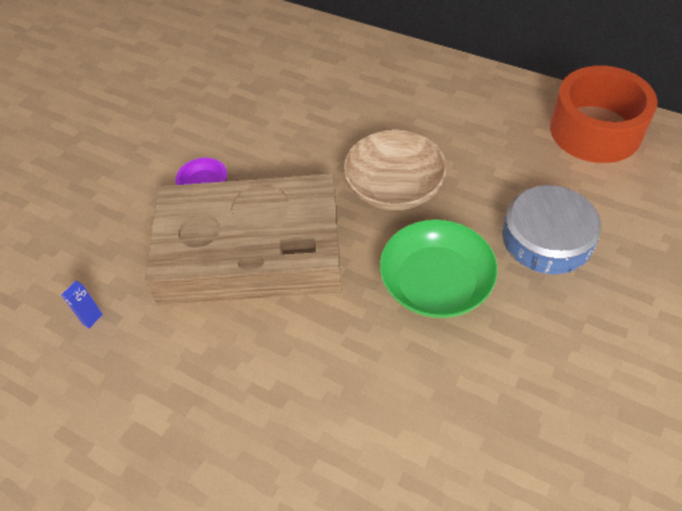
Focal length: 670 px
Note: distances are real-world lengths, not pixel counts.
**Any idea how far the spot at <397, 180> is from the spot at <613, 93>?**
256 millimetres

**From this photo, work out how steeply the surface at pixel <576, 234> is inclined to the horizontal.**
0 deg

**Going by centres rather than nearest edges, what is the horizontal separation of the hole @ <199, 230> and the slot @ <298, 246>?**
95 millimetres

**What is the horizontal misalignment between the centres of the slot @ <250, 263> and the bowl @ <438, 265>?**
166 millimetres

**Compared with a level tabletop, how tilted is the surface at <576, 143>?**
90 deg

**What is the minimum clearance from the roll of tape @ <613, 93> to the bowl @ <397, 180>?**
132 millimetres

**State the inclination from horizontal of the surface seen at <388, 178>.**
0 deg

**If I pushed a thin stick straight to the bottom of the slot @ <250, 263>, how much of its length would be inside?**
4 millimetres

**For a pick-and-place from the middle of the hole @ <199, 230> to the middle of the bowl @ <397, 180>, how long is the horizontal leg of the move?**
201 millimetres

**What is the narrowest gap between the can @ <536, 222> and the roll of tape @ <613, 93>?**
74 millimetres

